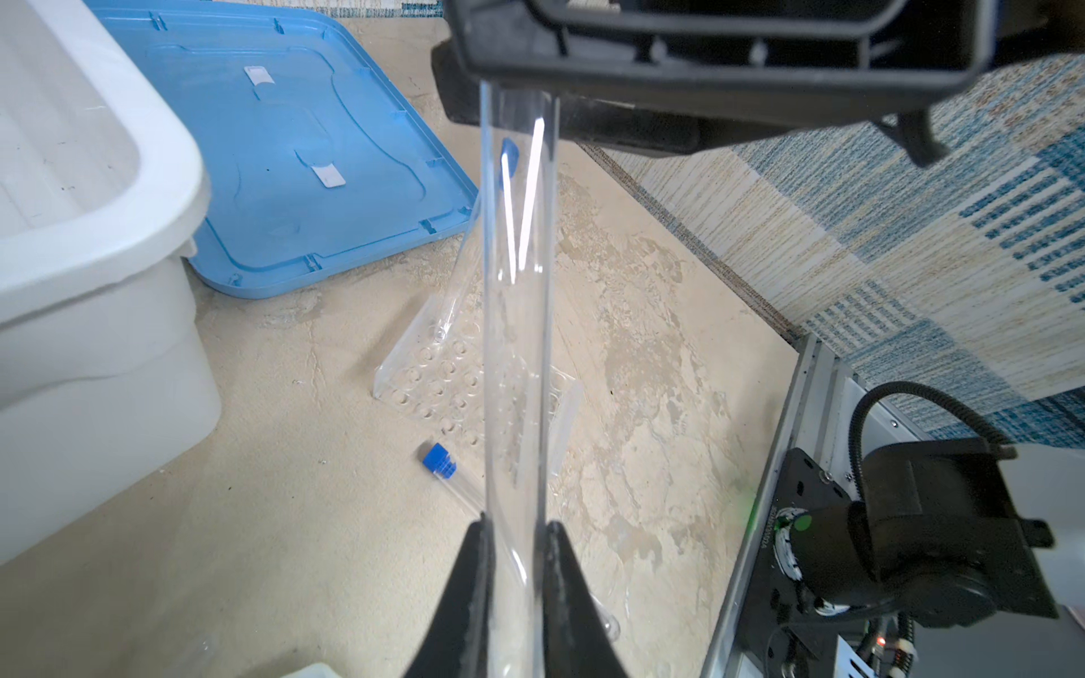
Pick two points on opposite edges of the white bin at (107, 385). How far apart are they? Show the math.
Physical size ≈ 18.7 cm
Edges: (110, 37), (110, 496)
Size in the image = 496 − 37 = 459 px
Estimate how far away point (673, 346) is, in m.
0.406
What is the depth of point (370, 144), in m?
0.385
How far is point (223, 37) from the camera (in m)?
0.386
